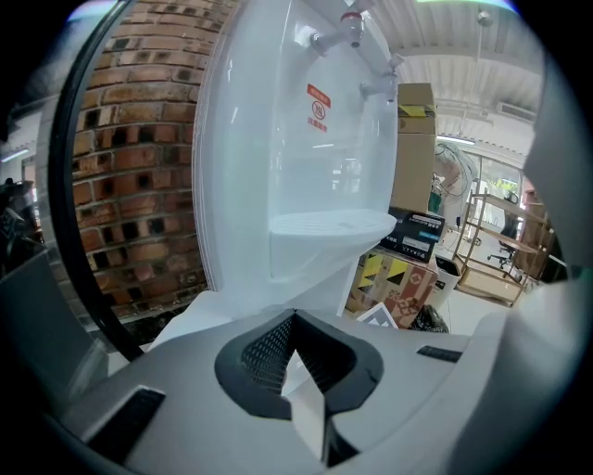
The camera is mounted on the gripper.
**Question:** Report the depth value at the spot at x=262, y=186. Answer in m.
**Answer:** 0.063 meters

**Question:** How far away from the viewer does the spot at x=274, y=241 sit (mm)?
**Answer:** 77 millimeters

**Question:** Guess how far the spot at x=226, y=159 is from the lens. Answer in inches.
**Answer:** 1.9 inches

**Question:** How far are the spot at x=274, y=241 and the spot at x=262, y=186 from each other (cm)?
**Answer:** 3.0 centimeters

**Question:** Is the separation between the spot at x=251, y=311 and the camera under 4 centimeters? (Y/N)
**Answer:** N

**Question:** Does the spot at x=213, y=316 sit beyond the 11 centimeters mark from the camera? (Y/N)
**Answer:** N

